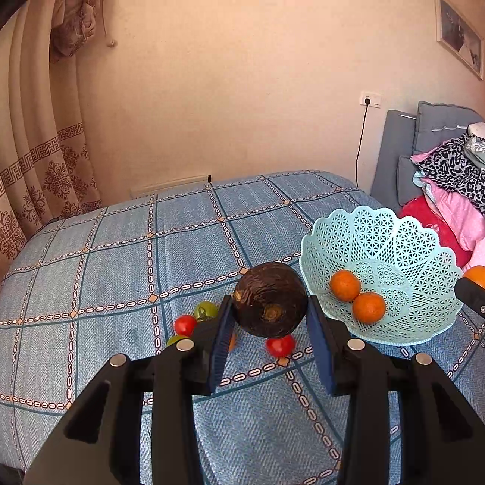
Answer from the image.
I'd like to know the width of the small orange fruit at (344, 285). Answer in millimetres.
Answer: around 37 millimetres
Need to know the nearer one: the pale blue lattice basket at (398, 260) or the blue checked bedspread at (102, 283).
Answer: the blue checked bedspread
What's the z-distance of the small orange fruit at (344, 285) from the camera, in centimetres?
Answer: around 25 centimetres
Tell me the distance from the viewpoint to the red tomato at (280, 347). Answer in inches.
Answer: around 8 inches
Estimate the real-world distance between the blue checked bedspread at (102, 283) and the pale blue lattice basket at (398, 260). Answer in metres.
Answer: around 0.43 metres
